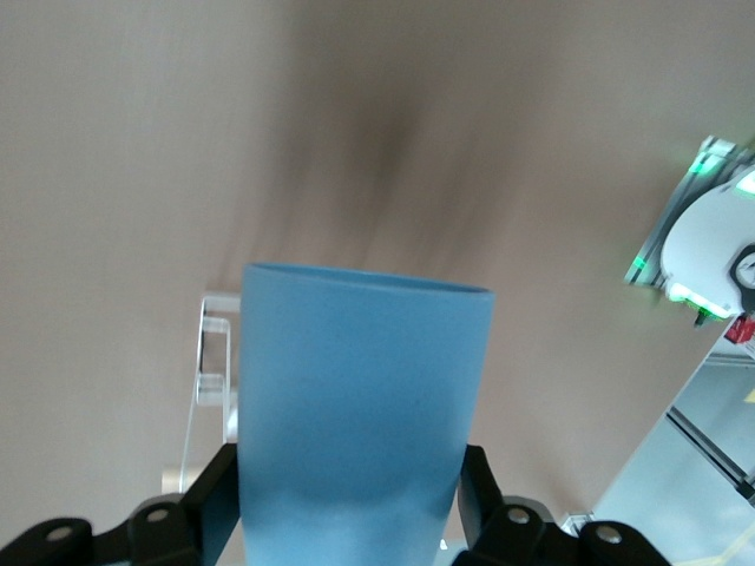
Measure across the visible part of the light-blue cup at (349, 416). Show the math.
Real span: about 6.2 cm
Edges: (240, 414), (471, 420)
Apparent span = sqrt((471 - 240)^2 + (420 - 414)^2) = 231 px
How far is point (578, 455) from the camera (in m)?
0.817
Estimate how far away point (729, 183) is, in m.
0.555
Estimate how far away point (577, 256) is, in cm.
56.2
